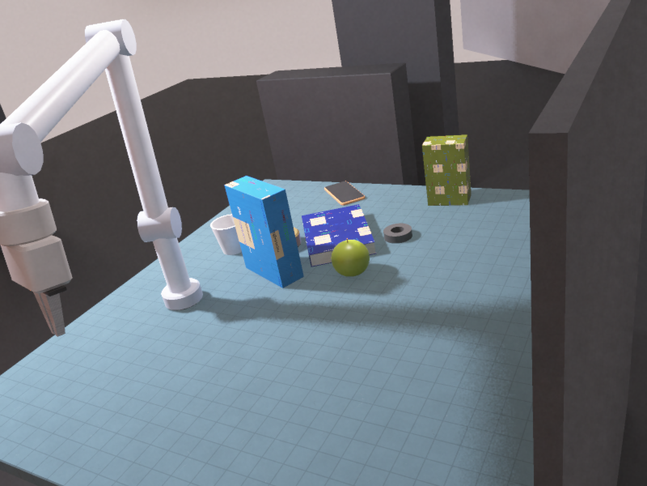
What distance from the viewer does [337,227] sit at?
1.49 m

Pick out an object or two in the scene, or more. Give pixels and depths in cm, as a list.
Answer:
- cup (226, 235): 149.1 cm
- book (335, 232): 147.2 cm
- box (265, 230): 128.8 cm
- phone (344, 193): 173.5 cm

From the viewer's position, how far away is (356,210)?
1563 millimetres

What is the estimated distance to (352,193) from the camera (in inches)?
67.75

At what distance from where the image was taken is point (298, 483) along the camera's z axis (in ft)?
2.81

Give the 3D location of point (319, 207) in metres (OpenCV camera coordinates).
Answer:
(-0.012, -0.098, 1.695)

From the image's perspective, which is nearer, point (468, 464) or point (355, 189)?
point (468, 464)

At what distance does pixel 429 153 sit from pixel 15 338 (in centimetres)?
205.8

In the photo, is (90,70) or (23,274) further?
(90,70)

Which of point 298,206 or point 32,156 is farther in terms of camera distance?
point 298,206

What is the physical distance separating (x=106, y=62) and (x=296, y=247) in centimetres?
52.8

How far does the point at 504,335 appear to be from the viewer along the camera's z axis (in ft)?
3.51

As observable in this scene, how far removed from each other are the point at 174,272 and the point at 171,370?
0.795 ft

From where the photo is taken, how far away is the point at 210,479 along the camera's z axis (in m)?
0.89

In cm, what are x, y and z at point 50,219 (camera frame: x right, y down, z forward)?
(-35.8, -3.0, 79.9)

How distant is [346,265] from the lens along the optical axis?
4.239ft

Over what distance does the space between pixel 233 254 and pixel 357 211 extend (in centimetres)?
33.1

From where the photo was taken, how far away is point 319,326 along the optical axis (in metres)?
1.19
